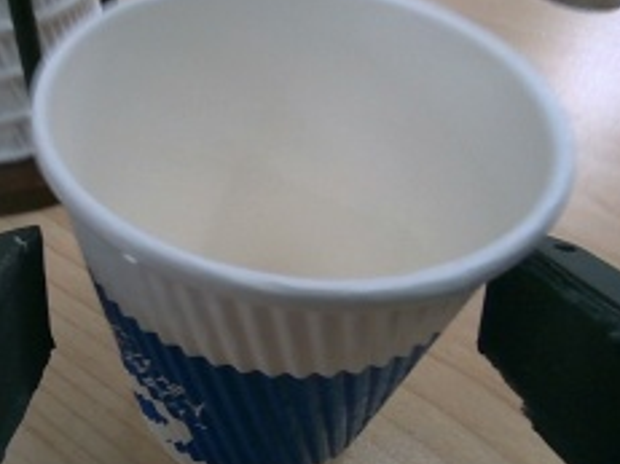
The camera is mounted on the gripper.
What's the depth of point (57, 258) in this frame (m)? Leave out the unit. 0.172
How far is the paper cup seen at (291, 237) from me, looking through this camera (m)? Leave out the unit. 0.146
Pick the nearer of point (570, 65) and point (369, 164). point (369, 164)
